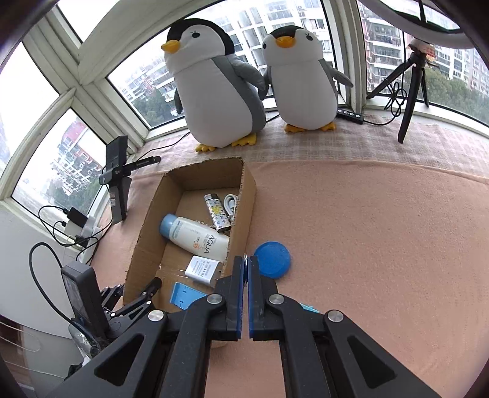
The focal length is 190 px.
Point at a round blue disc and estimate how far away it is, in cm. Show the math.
Pixel: (274, 257)
Endpoints: (267, 241), (279, 277)
Apparent span = √((279 − 267)² + (277 − 241)²) = 38 px
Real span ≈ 4.9 cm
Distance = focal length × real span ÷ apparent span = 190 × 4.9 ÷ 38 = 24.5 cm
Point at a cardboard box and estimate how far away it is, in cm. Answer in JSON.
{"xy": [182, 188], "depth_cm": 36.2}
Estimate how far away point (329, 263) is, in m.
0.218
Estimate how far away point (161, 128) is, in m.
0.564
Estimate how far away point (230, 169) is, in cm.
29.4
